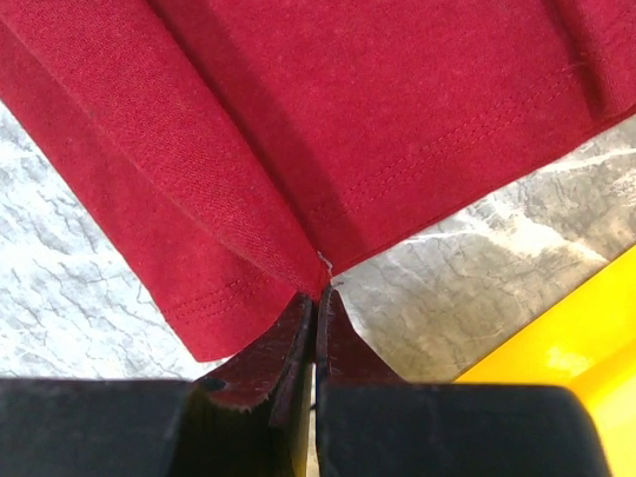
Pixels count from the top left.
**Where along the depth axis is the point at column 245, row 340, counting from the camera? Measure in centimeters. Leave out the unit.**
18.4

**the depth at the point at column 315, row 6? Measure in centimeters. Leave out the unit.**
14.6

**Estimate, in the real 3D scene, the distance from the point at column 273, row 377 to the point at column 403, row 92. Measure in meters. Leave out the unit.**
0.110

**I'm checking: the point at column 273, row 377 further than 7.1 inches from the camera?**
no

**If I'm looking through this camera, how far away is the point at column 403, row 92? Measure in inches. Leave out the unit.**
6.1

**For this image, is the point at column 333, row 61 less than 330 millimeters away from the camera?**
yes

